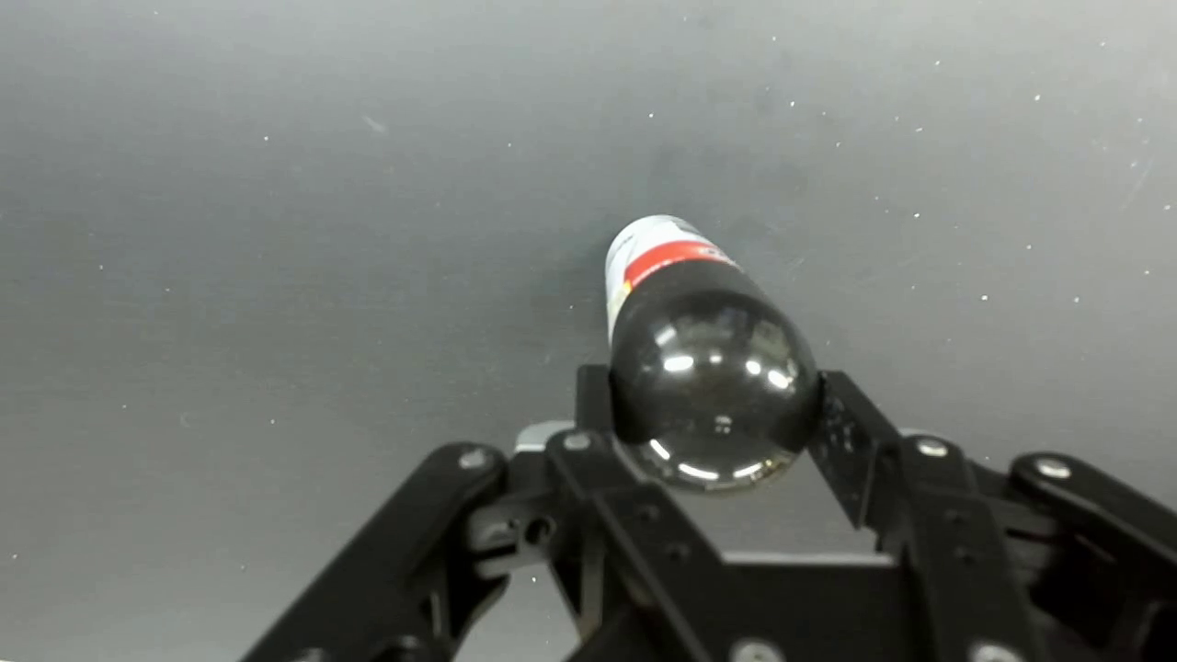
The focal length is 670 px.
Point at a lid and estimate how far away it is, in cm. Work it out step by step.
Location: (714, 372)
Opposite edges: (613, 382), (814, 366)
Size in the image = sqrt((814 - 613)^2 + (382 - 366)^2) = 202 px
Actual size: about 4.7 cm
Distance from the camera = focal length * actual size / size in the image = 670 * 4.7 / 202 = 15.6 cm
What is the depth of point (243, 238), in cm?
33.4
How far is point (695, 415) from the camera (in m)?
0.150
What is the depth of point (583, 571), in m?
0.105
